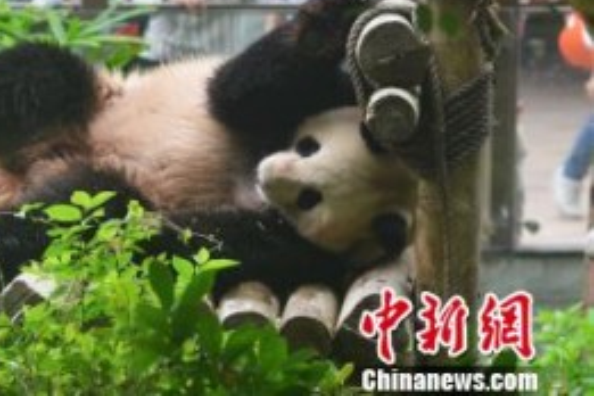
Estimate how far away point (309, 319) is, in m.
9.858
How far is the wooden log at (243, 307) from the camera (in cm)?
1000.7
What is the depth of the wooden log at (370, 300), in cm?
985.8
